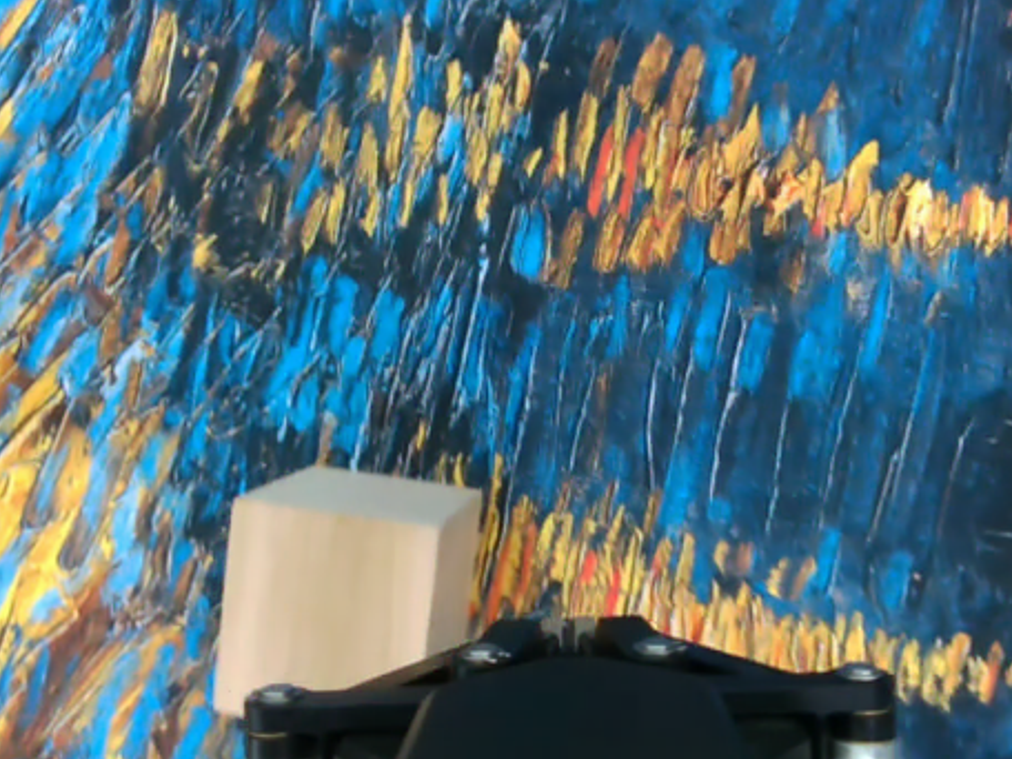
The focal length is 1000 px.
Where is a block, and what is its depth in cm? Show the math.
Location: (353, 542)
Edges: (226, 586), (466, 613)
Size in the image = √((466 − 226)² + (613 − 586)²) = 242 px
Actual size ≈ 7.3 cm
Distance = focal length × actual size ÷ size in the image = 1000 × 7.3 ÷ 242 = 30.2 cm
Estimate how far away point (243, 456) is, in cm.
33.9
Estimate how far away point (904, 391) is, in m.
0.31
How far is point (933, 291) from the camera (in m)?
0.31
